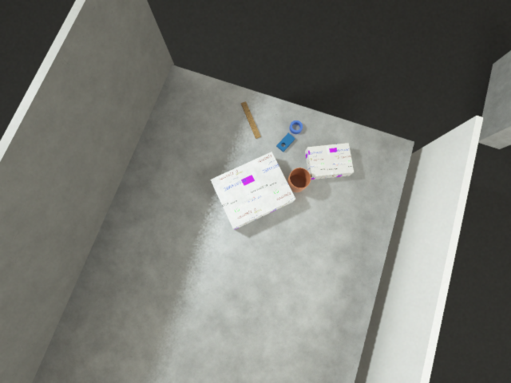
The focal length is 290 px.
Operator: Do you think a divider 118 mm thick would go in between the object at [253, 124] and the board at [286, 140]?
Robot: nope
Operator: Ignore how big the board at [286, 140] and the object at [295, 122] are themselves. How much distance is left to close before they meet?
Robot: 13 mm
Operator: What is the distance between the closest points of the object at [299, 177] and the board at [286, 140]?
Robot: 93 mm
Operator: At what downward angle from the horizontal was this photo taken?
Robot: 79 degrees
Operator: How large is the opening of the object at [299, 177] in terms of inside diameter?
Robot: 69 mm
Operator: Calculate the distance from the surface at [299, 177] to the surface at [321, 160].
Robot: 97 mm
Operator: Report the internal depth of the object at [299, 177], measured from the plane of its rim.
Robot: 82 mm
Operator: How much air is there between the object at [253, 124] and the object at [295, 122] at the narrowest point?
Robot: 112 mm
